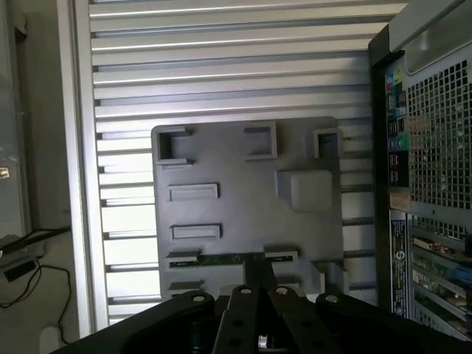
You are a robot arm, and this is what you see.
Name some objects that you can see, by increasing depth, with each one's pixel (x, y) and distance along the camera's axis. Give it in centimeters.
1. black cable: [13, 246], 45.4 cm
2. black cable: [23, 296], 125.3 cm

